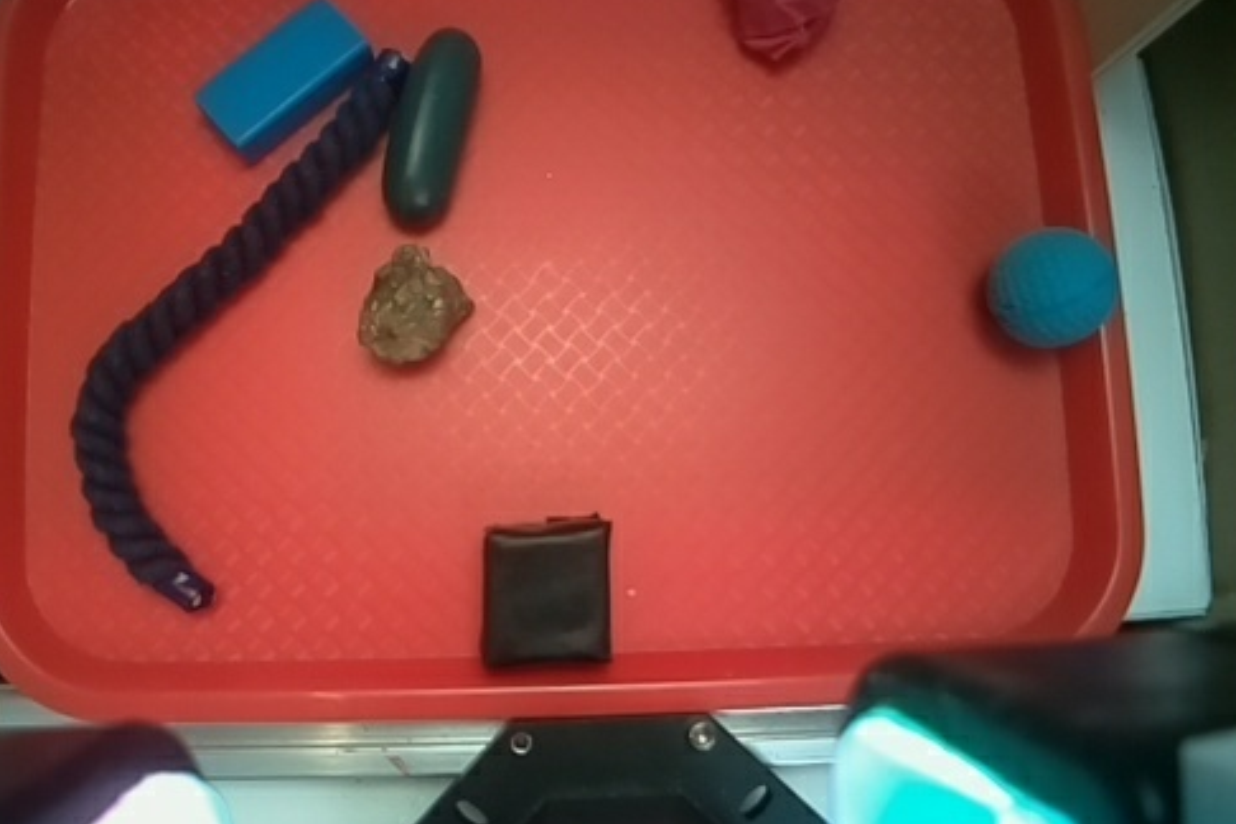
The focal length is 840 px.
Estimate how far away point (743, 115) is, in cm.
30.9
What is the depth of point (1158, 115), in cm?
31.6
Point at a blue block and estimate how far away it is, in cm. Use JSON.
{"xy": [309, 62], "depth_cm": 29.3}
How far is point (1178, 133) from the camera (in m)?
0.307
